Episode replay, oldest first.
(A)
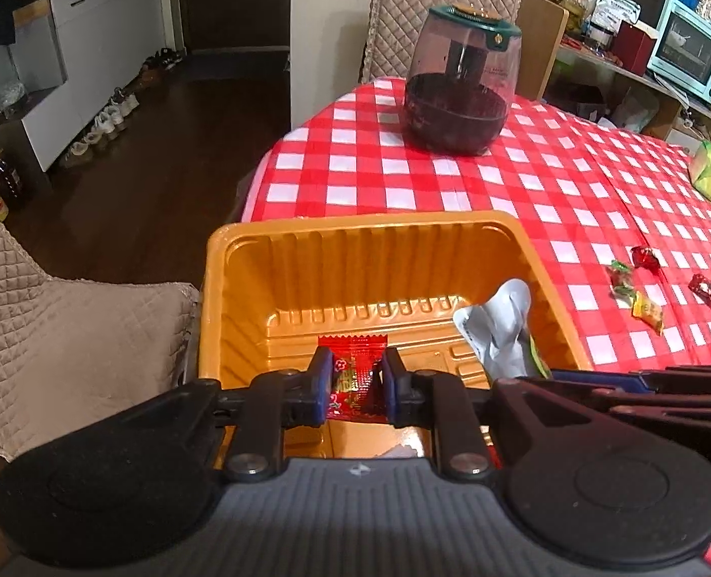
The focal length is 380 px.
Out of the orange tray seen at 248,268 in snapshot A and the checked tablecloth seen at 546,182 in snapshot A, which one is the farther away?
checked tablecloth
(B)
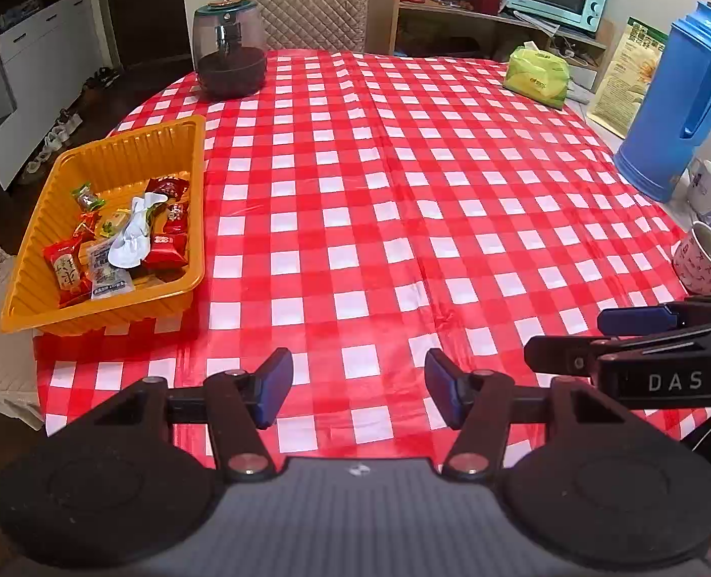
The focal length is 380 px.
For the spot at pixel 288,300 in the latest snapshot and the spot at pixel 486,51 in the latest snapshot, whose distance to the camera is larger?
spot at pixel 486,51 in the latest snapshot
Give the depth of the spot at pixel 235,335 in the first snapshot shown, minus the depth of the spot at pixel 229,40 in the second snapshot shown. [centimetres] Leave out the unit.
-26.1
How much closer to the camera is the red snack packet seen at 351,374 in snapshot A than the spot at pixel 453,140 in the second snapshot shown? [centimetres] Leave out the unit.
36.2
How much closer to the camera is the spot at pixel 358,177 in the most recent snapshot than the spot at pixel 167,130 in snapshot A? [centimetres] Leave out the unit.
126.0
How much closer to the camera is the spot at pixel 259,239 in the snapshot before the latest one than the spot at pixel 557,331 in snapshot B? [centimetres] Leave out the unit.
9.8
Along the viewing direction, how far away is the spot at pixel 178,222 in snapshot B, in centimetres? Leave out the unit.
36.8
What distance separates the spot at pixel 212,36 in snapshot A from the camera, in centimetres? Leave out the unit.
231.7
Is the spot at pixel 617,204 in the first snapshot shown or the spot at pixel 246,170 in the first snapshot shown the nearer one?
spot at pixel 617,204 in the first snapshot shown
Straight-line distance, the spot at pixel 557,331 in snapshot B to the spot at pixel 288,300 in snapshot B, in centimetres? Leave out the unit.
26.1
